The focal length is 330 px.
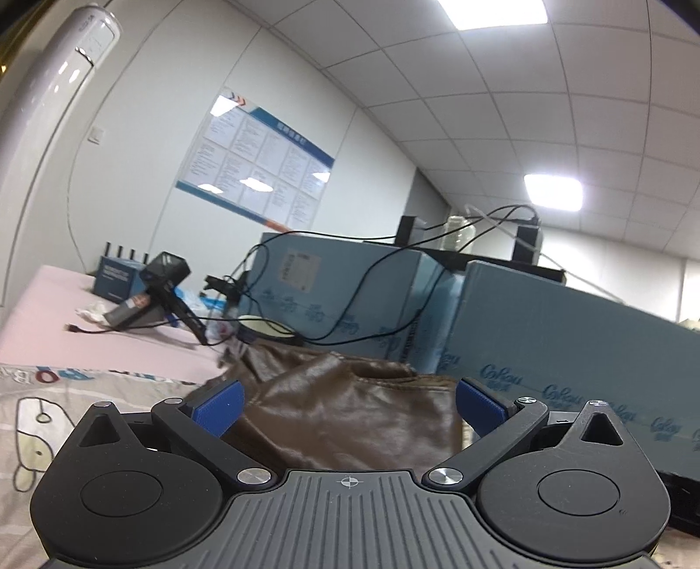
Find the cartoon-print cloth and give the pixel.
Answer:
[40, 420]

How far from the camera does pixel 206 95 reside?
166.8 centimetres

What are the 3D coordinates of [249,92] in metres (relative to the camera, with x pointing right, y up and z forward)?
(-0.710, 1.463, 1.874)

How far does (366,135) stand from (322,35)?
112.0 centimetres

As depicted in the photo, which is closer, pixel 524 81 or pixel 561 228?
pixel 524 81

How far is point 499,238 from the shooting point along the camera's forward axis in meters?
3.847

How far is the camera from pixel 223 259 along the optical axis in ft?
6.960

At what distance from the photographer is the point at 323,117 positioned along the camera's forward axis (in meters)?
2.378

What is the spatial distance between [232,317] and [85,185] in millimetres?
1473

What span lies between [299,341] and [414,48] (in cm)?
214.2

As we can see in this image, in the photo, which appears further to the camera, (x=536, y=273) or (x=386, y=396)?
(x=536, y=273)

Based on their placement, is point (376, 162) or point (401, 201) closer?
point (376, 162)

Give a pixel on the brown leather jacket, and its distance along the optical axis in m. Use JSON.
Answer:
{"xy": [346, 407], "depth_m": 0.297}

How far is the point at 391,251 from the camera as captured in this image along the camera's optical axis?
0.505m

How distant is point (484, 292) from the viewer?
1.312 ft

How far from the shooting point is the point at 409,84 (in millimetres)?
2088

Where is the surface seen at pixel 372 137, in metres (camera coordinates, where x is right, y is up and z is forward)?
(0.200, 1.551, 2.821)

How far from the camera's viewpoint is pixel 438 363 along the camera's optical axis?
0.413m

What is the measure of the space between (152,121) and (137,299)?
167.5 cm
